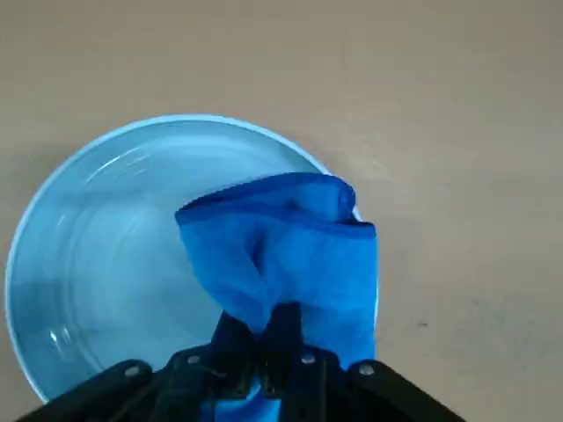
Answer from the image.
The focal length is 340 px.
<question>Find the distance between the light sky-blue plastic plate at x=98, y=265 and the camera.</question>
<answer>19.6 cm.</answer>
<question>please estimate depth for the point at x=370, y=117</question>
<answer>Its depth is about 20.3 cm.</answer>
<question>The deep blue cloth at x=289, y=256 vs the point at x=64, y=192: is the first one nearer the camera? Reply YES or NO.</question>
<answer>YES</answer>
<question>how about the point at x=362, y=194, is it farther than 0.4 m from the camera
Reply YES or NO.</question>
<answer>NO</answer>
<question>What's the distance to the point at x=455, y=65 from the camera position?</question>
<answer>Roughly 20.4 cm from the viewpoint.</answer>
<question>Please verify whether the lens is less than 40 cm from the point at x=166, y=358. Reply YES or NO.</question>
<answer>YES</answer>
